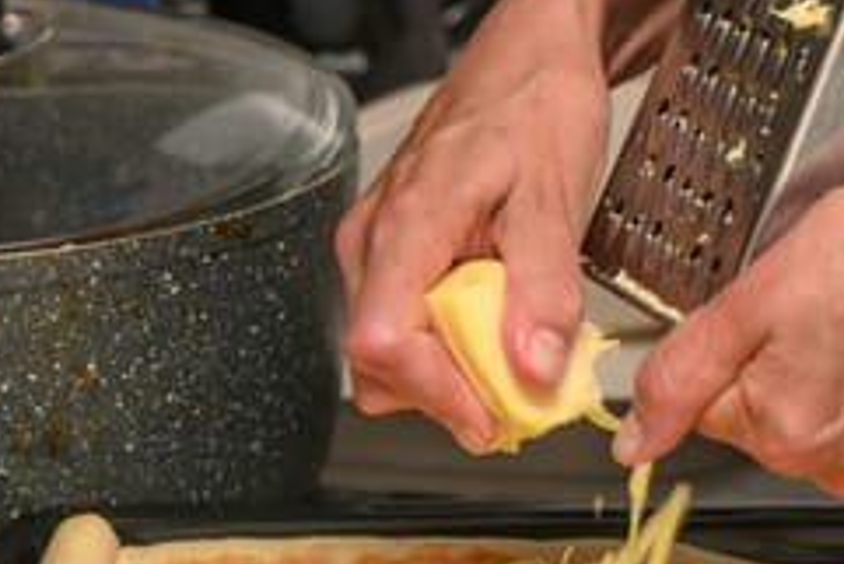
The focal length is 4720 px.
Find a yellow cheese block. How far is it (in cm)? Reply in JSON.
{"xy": [492, 369], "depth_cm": 170.5}
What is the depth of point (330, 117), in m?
2.032
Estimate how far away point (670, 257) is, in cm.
169.2
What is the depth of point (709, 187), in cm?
167.4
